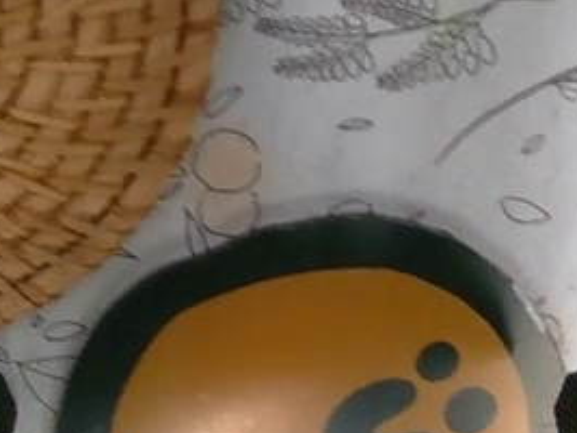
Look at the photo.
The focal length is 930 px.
### How far from the camera would you say pixel (x=463, y=302) is?
That's 15.8 cm.

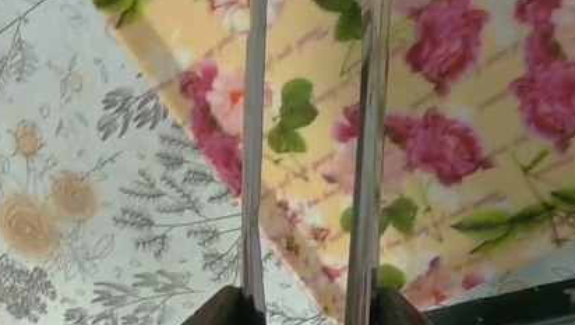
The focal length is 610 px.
### How far from the camera would you say pixel (x=212, y=262) is?
That's 32.0 cm.

